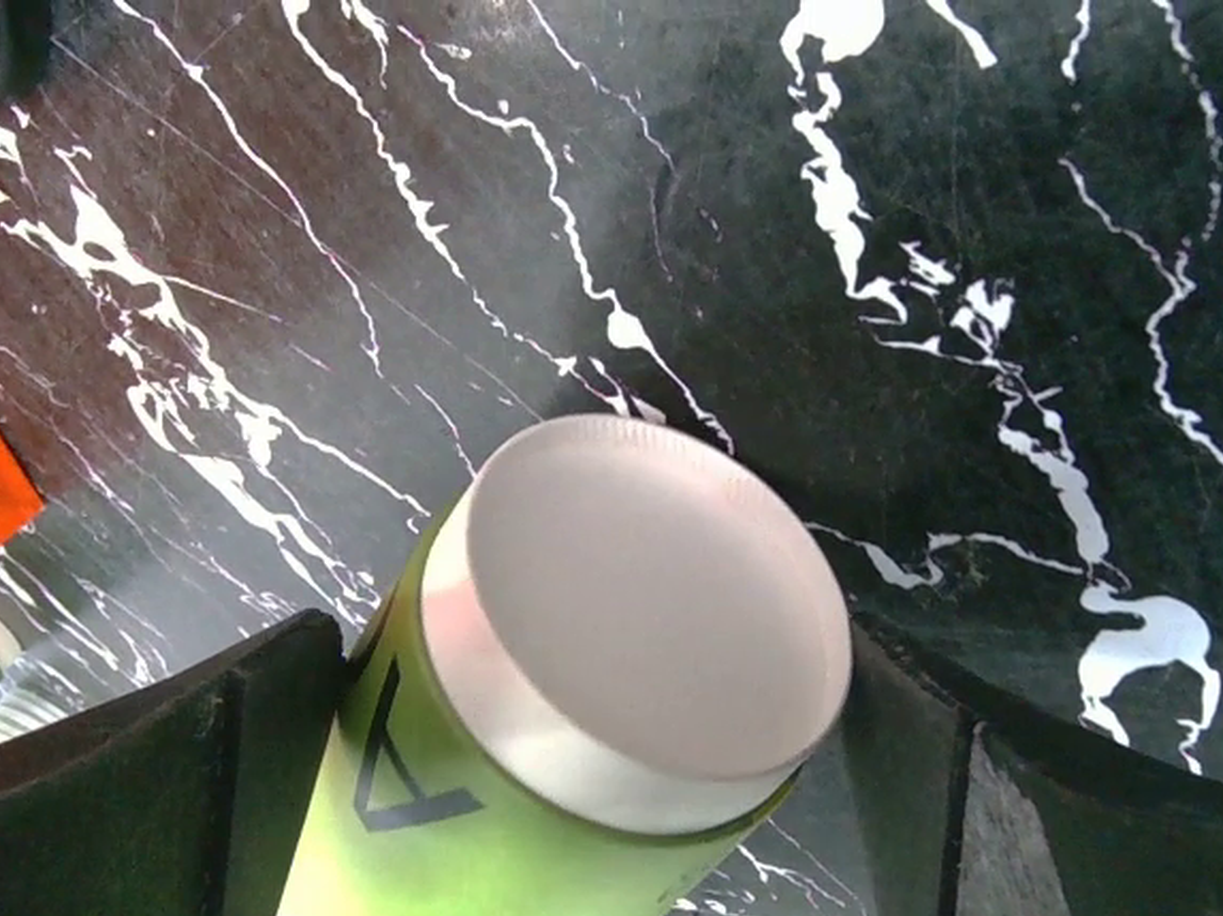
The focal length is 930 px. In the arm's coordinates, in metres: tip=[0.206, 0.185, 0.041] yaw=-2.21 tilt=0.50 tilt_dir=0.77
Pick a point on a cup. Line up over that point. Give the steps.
Cup: pixel (598, 692)
Where the gripper would land: (580, 631)
Error right in the picture ≈ 0.018 m
Error up in the picture ≈ 0.027 m (measured parallel to the ground, though from here the point appears below the landing spot)
Picture right, in the arm's axes = (cos(yaw), sin(yaw)) = (cos(-2.21), sin(-2.21)) = (-0.597, -0.803)
Picture up, in the arm's axes = (-sin(yaw), cos(yaw)) = (0.803, -0.597)
Move = error right · picture right + error up · picture up = 0.018 · (-0.597, -0.803) + 0.027 · (0.803, -0.597) = (0.011, -0.031) m
New position = tip + move = (0.206, 0.185) + (0.011, -0.031) = (0.217, 0.154) m
Distance to move = √(0.011² + (-0.031)²) = 0.033 m
Lined up before the move (within 0.02 m)? 0.033 ≥ 0.02, so no
